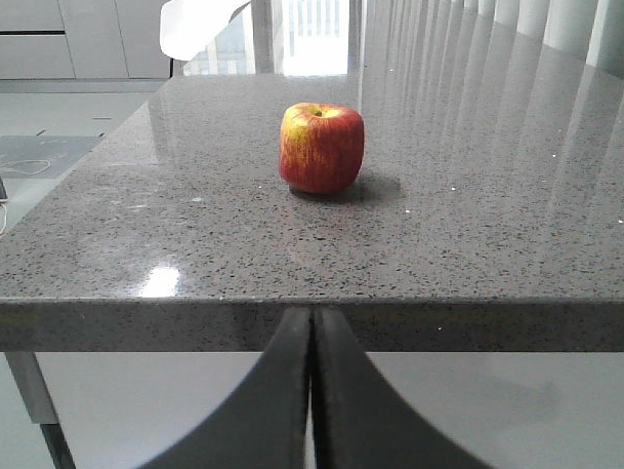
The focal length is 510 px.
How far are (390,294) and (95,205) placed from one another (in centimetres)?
24.5

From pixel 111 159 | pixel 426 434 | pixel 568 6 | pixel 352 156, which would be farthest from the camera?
pixel 568 6

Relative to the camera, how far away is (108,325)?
0.981 ft

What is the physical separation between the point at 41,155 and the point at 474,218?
2946mm

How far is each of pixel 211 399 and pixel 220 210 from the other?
0.14 meters

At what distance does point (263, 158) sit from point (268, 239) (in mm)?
153

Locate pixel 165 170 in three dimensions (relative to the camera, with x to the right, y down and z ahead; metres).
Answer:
(-0.132, -0.057, 0.455)

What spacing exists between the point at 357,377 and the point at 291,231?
0.27 meters

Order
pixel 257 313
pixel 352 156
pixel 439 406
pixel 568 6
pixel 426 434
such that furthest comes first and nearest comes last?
1. pixel 568 6
2. pixel 352 156
3. pixel 439 406
4. pixel 257 313
5. pixel 426 434

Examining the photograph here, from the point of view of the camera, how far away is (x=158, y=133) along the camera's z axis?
0.55 metres

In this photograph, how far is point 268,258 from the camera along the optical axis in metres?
0.33

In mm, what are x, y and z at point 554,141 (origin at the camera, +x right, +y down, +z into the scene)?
(244, -94, 508)

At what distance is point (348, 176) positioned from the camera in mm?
389

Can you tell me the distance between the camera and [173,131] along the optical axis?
55.1cm

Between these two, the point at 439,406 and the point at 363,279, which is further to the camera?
the point at 439,406

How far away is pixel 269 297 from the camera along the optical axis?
0.29m

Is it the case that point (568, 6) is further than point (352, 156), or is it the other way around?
point (568, 6)

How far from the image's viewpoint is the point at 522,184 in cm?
42.0

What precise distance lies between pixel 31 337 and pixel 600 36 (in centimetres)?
85.5

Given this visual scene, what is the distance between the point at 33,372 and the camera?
0.33 m

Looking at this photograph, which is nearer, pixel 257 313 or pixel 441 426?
pixel 257 313

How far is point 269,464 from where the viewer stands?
0.06 meters

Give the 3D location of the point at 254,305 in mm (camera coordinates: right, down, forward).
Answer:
(-33, 41, 291)
